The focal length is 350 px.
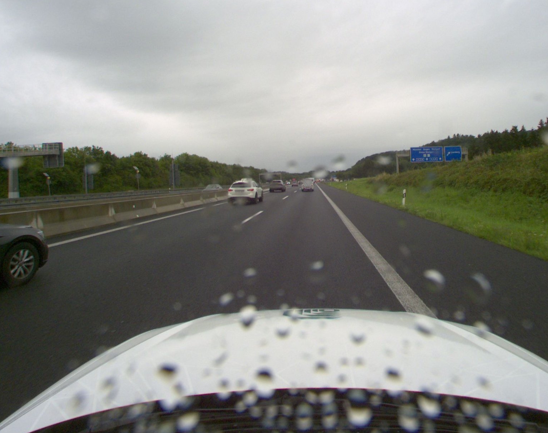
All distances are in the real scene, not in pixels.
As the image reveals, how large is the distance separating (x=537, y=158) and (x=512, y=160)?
7.14ft

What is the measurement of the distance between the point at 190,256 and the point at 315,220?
6944mm

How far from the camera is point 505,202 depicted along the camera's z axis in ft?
45.2

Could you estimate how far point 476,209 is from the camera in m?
14.3

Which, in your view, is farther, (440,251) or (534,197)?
(534,197)

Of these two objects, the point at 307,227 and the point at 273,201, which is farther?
the point at 273,201

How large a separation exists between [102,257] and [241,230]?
14.5 ft

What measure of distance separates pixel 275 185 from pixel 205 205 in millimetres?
25220

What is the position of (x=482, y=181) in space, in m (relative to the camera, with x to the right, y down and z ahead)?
(11.15, -1.81, 17.43)

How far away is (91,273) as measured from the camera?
6.37 m

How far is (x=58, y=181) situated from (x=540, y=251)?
88.4 m

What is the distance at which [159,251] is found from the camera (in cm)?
823

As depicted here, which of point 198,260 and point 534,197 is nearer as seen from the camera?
point 198,260

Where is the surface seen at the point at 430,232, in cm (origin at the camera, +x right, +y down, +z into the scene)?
(449, 46, 964)

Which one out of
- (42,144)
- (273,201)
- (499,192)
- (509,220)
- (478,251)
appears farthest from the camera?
(42,144)

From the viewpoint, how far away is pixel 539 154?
1535 centimetres

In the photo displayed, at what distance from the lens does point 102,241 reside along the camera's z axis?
9.95m

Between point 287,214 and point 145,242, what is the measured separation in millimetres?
7889

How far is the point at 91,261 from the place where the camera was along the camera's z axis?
748 cm

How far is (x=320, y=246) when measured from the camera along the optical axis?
8035 mm

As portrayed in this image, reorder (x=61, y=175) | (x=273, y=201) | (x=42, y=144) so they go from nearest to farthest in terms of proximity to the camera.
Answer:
(x=273, y=201), (x=42, y=144), (x=61, y=175)

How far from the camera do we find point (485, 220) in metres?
11.3

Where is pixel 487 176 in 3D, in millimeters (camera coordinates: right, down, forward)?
(11461, -2084, 17406)
